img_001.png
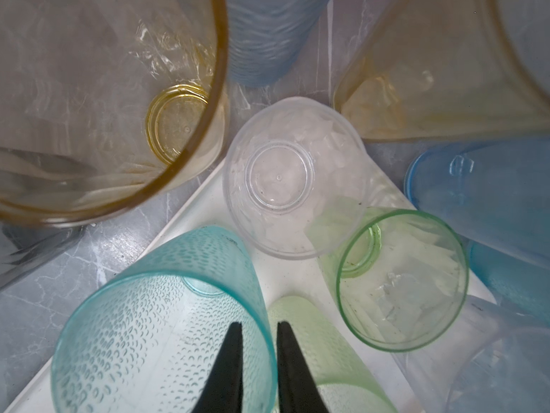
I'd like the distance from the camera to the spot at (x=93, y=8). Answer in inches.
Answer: 6.5 in
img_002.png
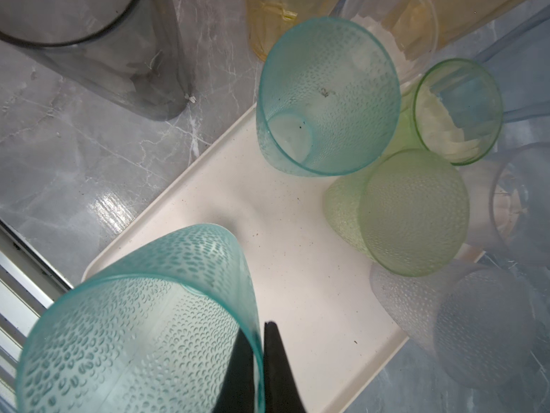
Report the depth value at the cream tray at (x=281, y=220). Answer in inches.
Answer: 9.6 in
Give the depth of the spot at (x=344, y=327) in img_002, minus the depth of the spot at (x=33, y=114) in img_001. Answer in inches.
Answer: 3.5 in
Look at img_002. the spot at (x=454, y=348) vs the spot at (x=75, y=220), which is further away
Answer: the spot at (x=75, y=220)
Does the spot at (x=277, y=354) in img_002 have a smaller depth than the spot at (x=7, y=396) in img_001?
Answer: yes
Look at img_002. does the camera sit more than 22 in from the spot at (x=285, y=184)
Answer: no
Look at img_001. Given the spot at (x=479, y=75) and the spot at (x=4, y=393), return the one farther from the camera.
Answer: the spot at (x=4, y=393)
